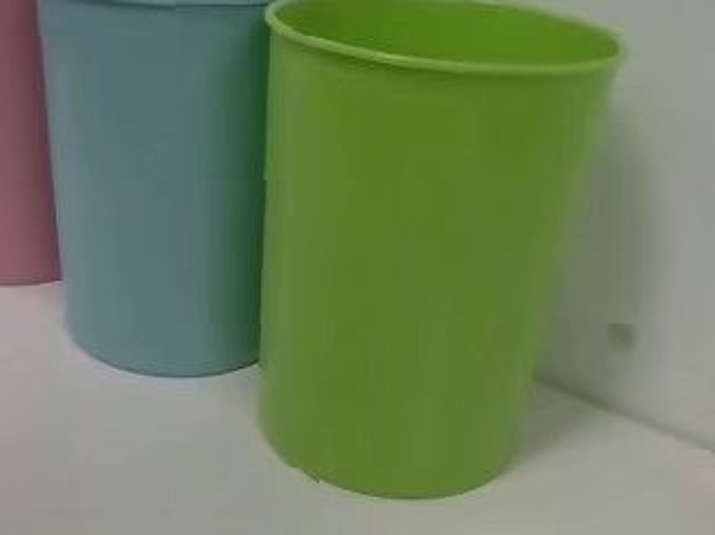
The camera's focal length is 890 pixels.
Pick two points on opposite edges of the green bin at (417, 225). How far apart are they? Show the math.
Real span ≈ 13.9 cm
Opposite edges: (266, 242), (560, 248)
Span in the image = √((560 − 266)² + (248 − 242)²) = 294 px
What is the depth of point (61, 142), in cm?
49.4
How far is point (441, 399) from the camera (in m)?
0.421
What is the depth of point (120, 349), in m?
0.537
